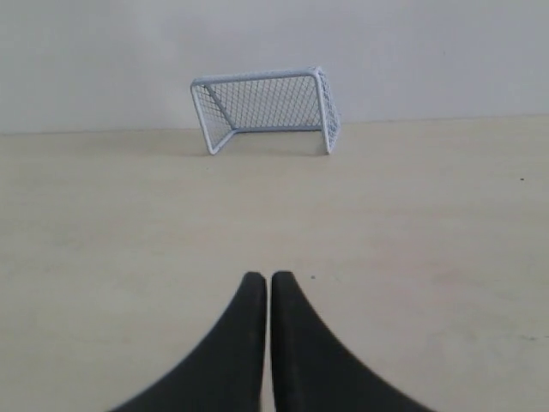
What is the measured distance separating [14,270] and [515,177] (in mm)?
602

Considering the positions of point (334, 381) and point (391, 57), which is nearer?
point (334, 381)

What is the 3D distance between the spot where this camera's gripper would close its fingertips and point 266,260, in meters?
0.328

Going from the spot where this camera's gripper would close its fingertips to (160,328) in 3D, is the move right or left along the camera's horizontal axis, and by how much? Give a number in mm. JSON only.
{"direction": "left", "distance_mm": 103}

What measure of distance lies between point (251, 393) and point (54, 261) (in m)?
0.529

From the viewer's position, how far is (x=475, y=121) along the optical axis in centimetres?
62.2

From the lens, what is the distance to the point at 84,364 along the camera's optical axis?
1.225ft

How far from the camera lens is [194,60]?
729mm

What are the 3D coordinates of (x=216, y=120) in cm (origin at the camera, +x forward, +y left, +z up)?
(71.4, 9.6, 11.5)

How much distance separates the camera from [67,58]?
2.681ft

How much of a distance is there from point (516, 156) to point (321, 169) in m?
0.240

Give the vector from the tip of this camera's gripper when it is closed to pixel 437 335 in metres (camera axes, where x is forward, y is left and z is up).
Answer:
(0.210, -0.128, -0.081)

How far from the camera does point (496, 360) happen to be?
30.4cm

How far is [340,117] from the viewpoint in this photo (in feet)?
2.293

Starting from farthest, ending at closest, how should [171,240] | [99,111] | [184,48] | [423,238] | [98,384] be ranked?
[99,111] → [184,48] → [171,240] → [423,238] → [98,384]

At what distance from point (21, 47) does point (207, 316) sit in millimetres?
736

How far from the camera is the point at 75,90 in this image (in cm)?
85.9

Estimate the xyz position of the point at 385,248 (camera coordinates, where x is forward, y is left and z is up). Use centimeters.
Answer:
(42.5, -11.3, -6.0)

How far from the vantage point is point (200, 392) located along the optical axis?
63mm

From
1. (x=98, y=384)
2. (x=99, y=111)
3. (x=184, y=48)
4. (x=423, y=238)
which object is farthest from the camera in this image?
(x=99, y=111)

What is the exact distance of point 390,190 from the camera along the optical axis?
51.0 centimetres

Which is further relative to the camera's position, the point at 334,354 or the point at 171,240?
the point at 171,240

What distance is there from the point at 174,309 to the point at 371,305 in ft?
0.610

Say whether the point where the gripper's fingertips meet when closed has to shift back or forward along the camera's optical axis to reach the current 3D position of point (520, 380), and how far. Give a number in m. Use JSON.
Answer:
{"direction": "forward", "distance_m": 0.168}

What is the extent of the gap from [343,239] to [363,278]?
0.062 m

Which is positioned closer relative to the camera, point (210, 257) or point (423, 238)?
point (423, 238)

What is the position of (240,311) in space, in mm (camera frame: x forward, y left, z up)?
(92, 7, -27)
